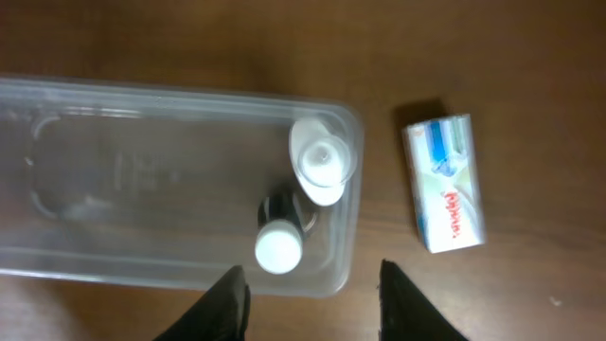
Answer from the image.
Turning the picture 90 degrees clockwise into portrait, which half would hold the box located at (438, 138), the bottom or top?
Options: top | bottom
bottom
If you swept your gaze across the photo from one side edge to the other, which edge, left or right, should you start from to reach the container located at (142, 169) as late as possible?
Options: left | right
right
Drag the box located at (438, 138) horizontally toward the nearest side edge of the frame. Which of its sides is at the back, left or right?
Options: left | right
left
